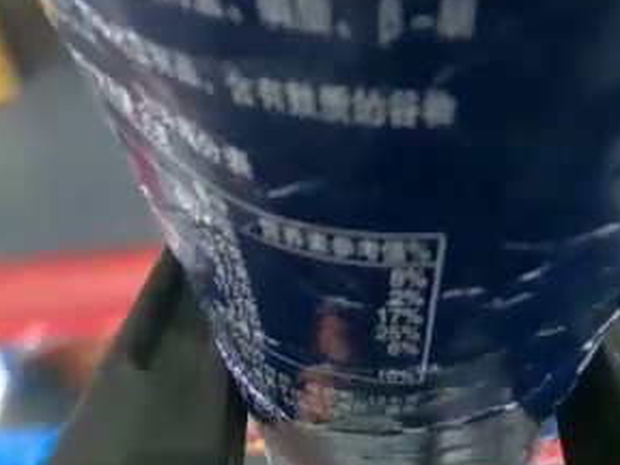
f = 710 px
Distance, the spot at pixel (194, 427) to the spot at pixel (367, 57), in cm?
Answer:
about 5.2 centimeters
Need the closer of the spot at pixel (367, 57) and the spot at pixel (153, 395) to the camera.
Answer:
the spot at pixel (367, 57)
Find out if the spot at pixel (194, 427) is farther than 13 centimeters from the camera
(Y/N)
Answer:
N
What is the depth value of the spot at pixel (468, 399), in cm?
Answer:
about 7.3 centimeters
